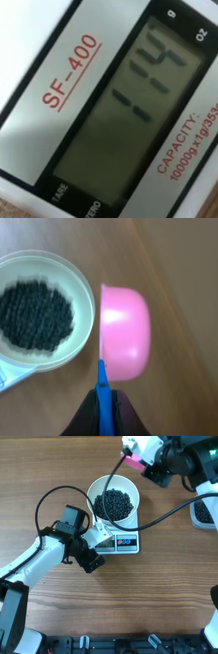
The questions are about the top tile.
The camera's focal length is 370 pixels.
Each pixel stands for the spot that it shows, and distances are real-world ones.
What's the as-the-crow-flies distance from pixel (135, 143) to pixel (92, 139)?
0.5 inches
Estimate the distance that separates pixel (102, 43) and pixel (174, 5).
0.9 inches
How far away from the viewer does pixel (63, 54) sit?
4.1 inches
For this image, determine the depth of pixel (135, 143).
4.1 inches
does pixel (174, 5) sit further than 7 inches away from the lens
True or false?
false
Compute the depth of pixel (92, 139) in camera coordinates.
4.1 inches
